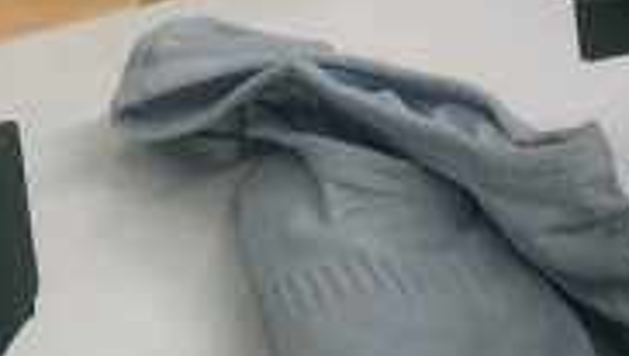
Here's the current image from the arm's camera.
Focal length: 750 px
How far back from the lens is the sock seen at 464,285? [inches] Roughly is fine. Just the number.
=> 10
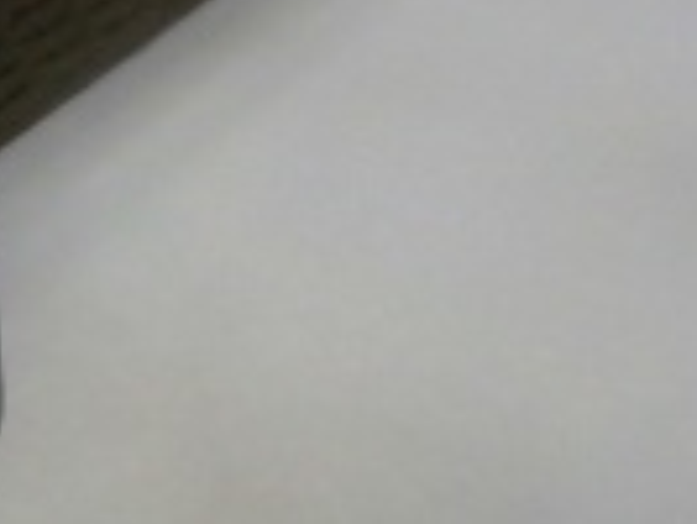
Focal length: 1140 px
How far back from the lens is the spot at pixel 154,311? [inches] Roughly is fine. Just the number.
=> 13
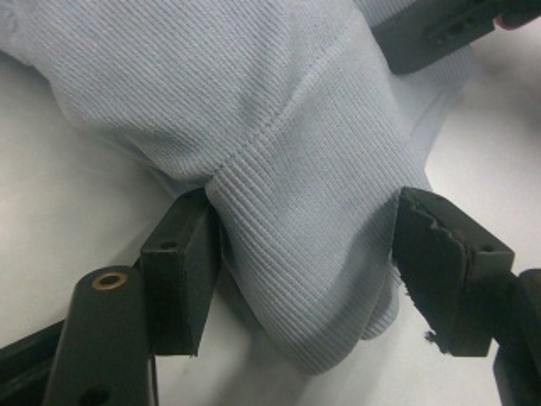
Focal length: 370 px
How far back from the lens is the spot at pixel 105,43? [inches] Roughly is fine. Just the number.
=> 3
